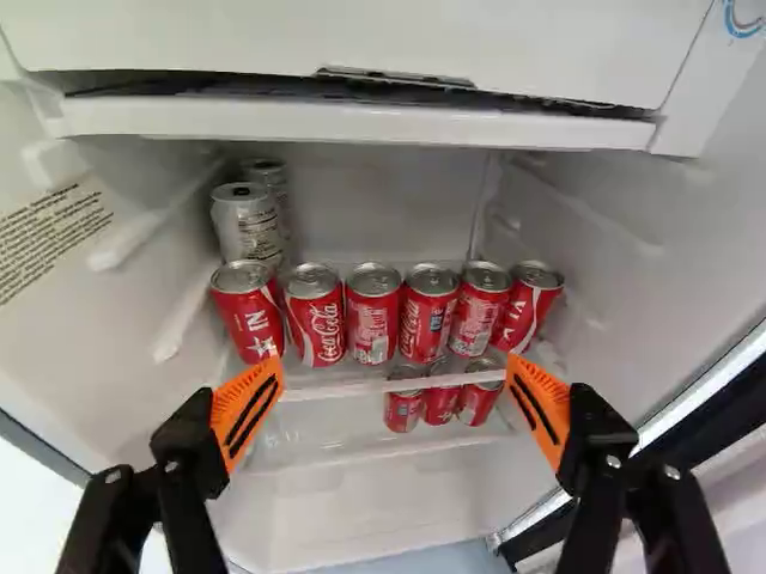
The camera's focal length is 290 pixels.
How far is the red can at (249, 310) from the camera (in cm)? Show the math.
Actual size ≈ 5.0 cm
Endpoints: (223, 319), (275, 302)
Apparent size = sqrt((275 - 223)^2 + (319 - 302)^2) = 55 px
Distance from the camera = focal length * actual size / apparent size = 290 * 5.0 / 55 = 26.4 cm
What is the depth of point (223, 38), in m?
0.118
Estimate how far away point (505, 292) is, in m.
0.281
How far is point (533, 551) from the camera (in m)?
0.429
